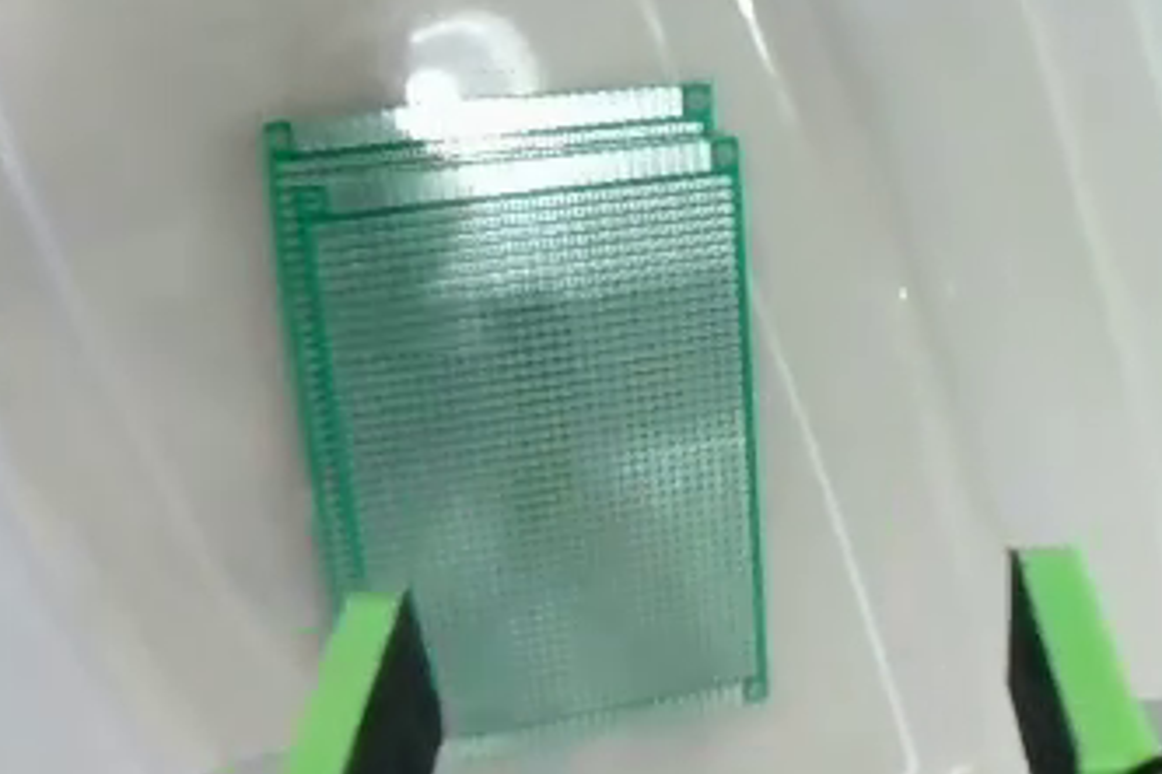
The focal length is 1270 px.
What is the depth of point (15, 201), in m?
0.204
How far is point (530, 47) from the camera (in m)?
0.225
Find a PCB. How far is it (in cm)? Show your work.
Position in the image: (526, 418)
Endpoints: (302, 435), (755, 392)
Size in pixels = √((755 − 302)² + (435 − 392)²) = 455 px
Actual size ≈ 8.7 cm
Distance = focal length × actual size ÷ size in pixels = 1270 × 8.7 ÷ 455 = 24.3 cm
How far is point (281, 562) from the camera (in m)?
0.232
